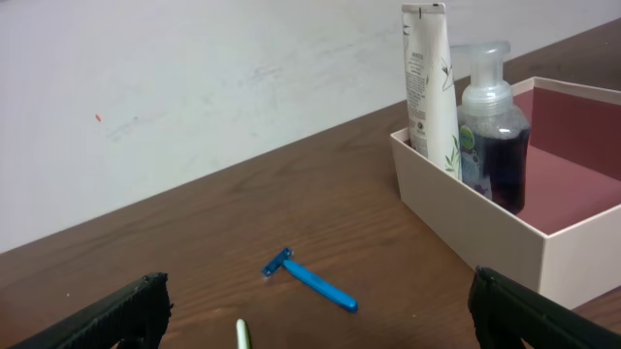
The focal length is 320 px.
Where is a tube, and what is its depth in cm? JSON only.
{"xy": [432, 103], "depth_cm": 29.1}
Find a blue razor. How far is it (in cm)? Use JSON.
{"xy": [335, 295], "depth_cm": 28.5}
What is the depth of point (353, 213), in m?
0.39
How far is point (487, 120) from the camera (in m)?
0.28
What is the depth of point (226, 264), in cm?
38.0
